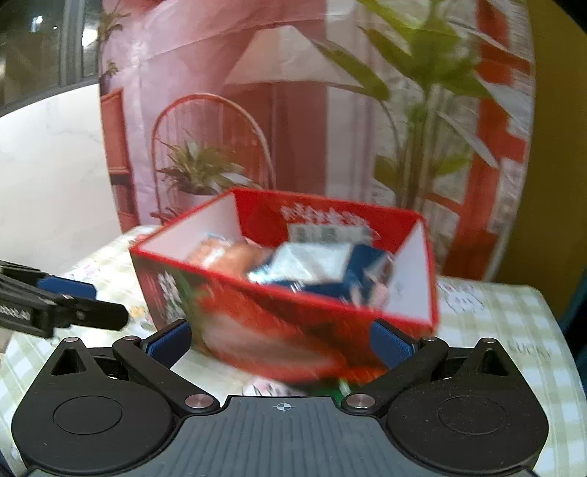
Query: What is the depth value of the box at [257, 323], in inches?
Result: roughly 9.0 in
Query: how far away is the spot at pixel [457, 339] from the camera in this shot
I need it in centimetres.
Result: roughly 29.9 cm
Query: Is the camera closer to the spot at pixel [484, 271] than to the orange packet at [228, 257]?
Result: nope
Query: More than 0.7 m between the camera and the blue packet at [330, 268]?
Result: nope
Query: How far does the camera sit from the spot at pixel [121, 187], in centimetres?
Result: roughly 84.2 cm
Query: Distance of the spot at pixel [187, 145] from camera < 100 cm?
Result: yep
